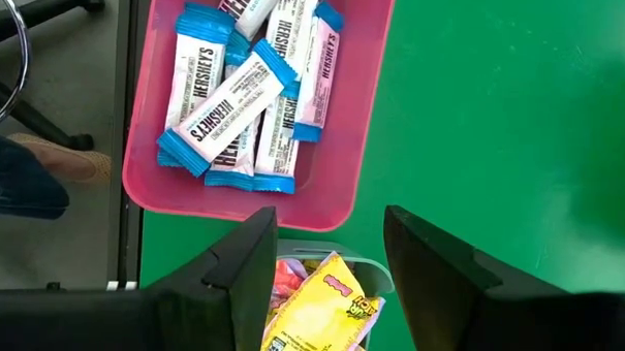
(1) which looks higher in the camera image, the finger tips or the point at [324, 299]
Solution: the finger tips
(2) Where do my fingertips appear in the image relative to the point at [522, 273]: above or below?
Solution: above
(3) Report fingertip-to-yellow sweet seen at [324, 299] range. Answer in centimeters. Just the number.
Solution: 12.0
